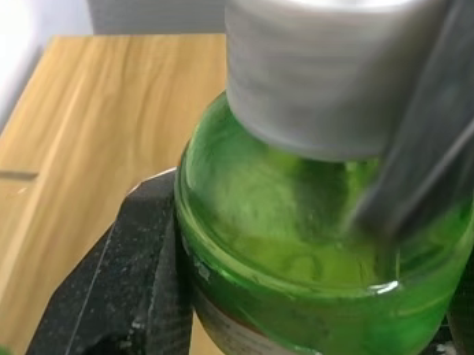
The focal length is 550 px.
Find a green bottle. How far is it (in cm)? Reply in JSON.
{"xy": [315, 307], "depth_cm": 6.2}
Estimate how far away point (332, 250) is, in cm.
6.2
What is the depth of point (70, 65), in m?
0.55
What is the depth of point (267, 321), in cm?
6.6
